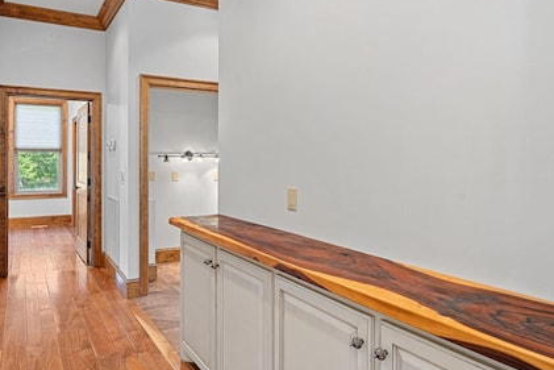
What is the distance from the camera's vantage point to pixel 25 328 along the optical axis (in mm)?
3225

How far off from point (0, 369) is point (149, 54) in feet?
8.89

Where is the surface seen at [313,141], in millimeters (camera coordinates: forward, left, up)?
(2034, -168, 205)

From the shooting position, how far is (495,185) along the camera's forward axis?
1293 mm

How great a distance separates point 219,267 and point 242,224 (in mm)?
368

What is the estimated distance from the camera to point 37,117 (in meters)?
7.86

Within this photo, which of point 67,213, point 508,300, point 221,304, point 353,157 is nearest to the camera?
point 508,300

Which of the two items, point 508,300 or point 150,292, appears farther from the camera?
point 150,292

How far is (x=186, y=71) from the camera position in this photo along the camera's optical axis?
13.5 ft

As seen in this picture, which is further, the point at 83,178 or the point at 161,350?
the point at 83,178

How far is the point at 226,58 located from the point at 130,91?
4.95 ft

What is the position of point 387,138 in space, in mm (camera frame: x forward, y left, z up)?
(1646, -409, 175)

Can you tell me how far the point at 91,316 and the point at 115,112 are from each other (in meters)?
2.06

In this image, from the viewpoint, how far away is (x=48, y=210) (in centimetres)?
796

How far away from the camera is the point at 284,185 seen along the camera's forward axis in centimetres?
224

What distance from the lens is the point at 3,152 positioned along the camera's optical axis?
176 inches

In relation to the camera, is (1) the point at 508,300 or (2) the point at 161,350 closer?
(1) the point at 508,300

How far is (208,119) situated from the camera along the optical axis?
17.6 ft

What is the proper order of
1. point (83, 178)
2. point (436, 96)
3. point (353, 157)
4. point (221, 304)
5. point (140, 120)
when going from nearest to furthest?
1. point (436, 96)
2. point (353, 157)
3. point (221, 304)
4. point (140, 120)
5. point (83, 178)

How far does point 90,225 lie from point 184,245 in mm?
2952

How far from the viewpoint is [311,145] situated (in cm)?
205

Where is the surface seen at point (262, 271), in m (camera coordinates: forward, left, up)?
(1.83, 0.06, -0.36)

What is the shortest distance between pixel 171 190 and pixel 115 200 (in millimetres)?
864
